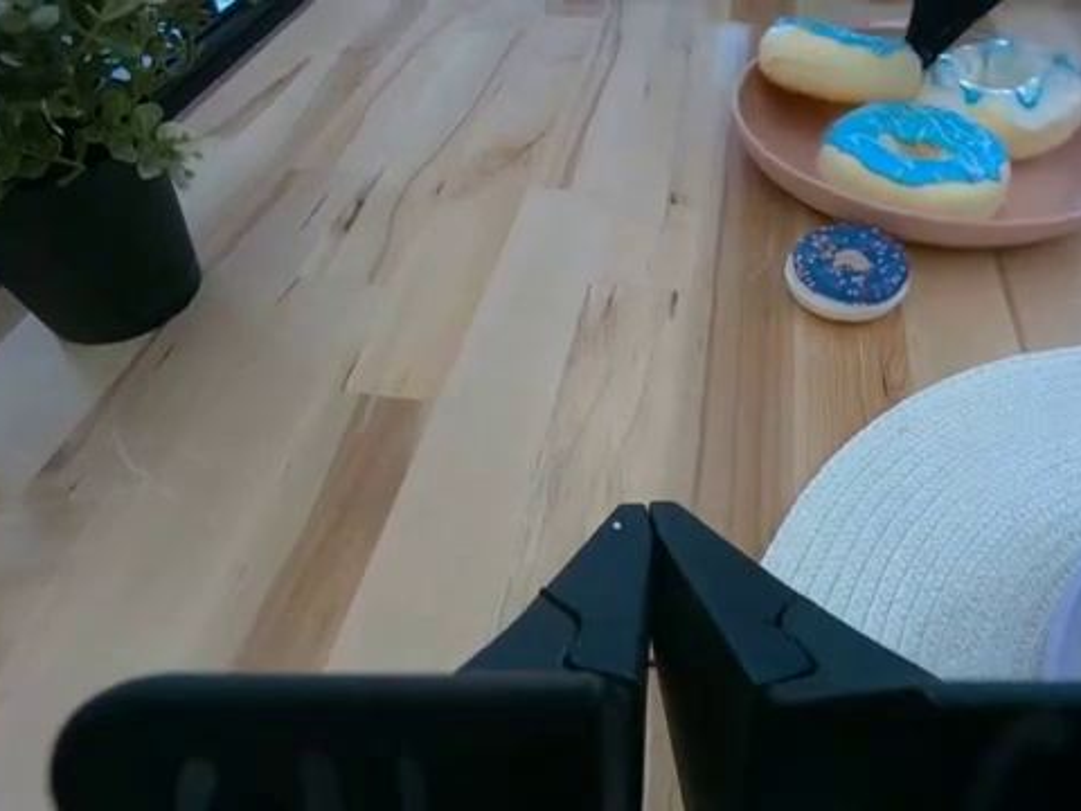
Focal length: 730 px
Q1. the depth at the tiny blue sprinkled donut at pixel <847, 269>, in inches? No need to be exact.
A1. It's about 11 in away.

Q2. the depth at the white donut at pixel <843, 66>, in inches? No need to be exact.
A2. It's about 14 in away.

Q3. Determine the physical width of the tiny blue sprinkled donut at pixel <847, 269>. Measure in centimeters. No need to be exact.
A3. Close to 5 cm.

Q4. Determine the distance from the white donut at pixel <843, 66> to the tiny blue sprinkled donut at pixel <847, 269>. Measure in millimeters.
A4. Around 134 mm, point to point.

